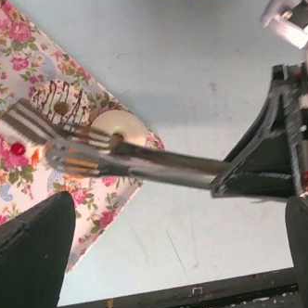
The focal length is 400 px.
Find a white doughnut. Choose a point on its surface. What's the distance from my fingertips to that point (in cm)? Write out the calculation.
Where the fingertips would meet: at (176, 204), depth: about 14.9 cm
White doughnut: at (119, 126), depth: about 48.3 cm
Forward = object depth - fingertip depth = 48.3 - 14.9 = 33.4 cm
Right of the fingertips: about -7.4 cm
Down from the fingertips: about -5.4 cm
Straight-line distance = sqrt(forward^2 + right^2 + down^2) = sqrt(33.4^2 + (-7.4)^2 + (-5.4)^2) = 34.6 cm
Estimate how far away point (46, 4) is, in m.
0.503
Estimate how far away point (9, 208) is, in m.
0.459
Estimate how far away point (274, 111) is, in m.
0.302
